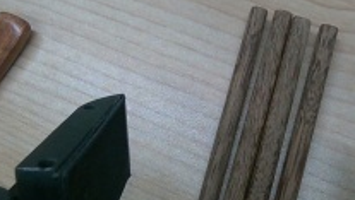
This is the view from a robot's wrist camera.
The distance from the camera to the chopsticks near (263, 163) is 0.116m.
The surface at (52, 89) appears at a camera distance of 0.145m.
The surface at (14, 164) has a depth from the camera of 0.136m.
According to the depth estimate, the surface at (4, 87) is 0.149m from the camera.
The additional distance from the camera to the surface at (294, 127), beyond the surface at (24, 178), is 0.053m.
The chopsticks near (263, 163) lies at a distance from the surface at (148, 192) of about 0.039m.
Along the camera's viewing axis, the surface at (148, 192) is 0.125m out.
